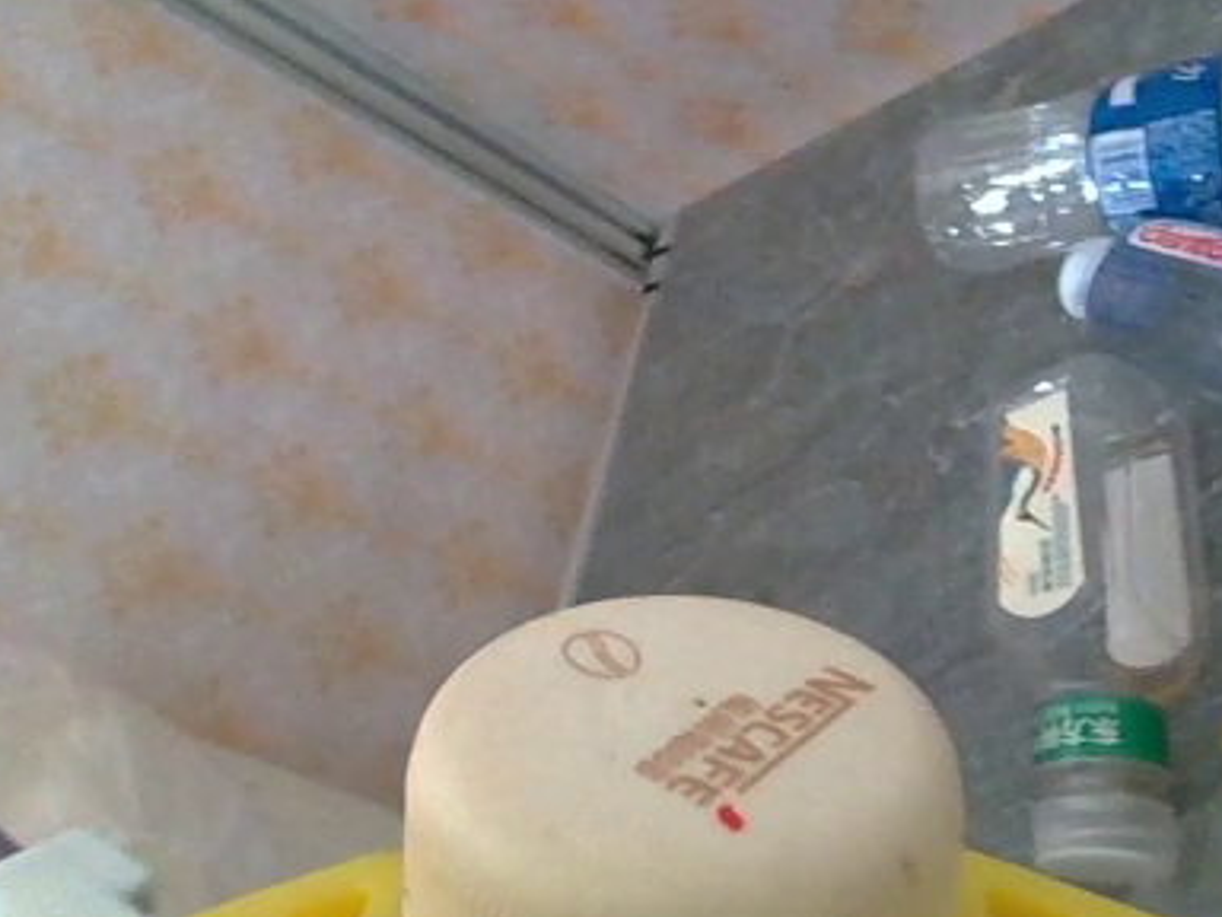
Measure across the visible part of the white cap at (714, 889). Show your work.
Physical span ≈ 2.9 cm
Edge pixels: (405, 889), (956, 889)
Span in the image = 956 - 405 = 551 px
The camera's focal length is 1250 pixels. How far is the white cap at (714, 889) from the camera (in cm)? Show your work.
Depth = focal length × physical span / span in the image = 1250 × 2.9 / 551 = 6.6 cm
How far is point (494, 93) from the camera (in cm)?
79.6
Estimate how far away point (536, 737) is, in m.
0.07
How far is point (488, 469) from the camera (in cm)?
81.9
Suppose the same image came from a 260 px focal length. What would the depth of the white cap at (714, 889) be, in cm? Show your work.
Depth = focal length × physical span / span in the image = 260 × 2.9 / 551 = 1.4 cm
